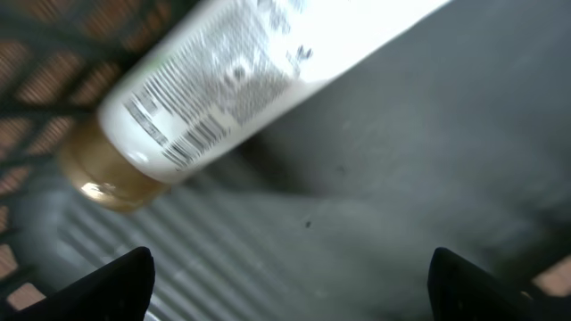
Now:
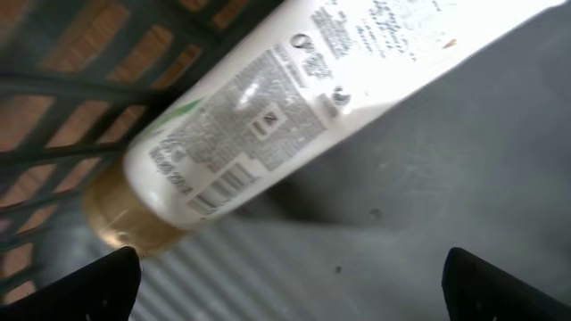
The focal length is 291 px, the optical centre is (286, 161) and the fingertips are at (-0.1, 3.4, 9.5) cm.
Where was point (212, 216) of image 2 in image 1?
[188, 167]
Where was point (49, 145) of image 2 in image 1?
[22, 100]
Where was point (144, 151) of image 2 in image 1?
[119, 102]
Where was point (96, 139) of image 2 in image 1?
[67, 97]
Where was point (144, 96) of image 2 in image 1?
[114, 53]
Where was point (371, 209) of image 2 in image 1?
[337, 165]
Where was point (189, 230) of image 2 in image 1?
[165, 184]
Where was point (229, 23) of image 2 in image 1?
out of view
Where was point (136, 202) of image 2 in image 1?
[115, 154]
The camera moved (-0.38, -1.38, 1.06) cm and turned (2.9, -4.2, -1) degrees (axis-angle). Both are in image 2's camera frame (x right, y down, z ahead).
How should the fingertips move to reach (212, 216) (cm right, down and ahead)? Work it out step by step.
Match in image 1: (188, 167)
Lens distortion: small
Without the rotation = (188, 167) rotated by (-2.9, 4.2, 1) degrees = (211, 180)
Shift in y = 180 - 216 = -36 px
Pixels from centre = 180 - 161 = 19 px
Depth = (focal length × move down - pixels from centre × move ahead) / shift = (291 × (-1.38) - 19 × 1.06) / (-36) = (-401.58 - 20.14) / (-36) = -421.72 / (-36) = 11.7 cm
Right of the camera = (x - centre x) × depth / focal length = (212 - 286) × 11.7 / 291 = -3.0 cm
Down from the camera = (y - centre y) × depth / focal length = (216 - 161) × 11.7 / 291 = 2.2 cm
Offset = (right, down, depth) - fingertips = (-3.0, 2.2, 11.7) - (-0.1, 3.4, 9.5) = (-2.9, -1.2, 2.2) cm
Between the fingers? no
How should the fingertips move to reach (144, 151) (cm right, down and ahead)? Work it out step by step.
Match in image 1: (119, 102)
Lens distortion: small
Without the rotation = (119, 102) rotated by (-2.9, 4.2, 1) degrees = (148, 117)
Shift in y = 117 - 151 = -34 px
Pixels from centre = 117 - 161 = -44 px
Depth = (focal length × move down - pixels from centre × move ahead) / shift = (291 × (-1.38) - (-44) × 1.06) / (-34) = (-401.58 - (-46.64)) / (-34) = -354.94 / (-34) = 10.4 cm
Right of the camera = (x - centre x) × depth / focal length = (144 - 286) × 10.4 / 291 = -5.1 cm
Down from the camera = (y - centre y) × depth / focal length = (151 - 161) × 10.4 / 291 = -0.4 cm
Offset = (right, down, depth) - fingertips = (-5.1, -0.4, 10.4) - (-0.1, 3.4, 9.5) = (-5.0, -3.8, 0.9) cm
Between the fingers? no
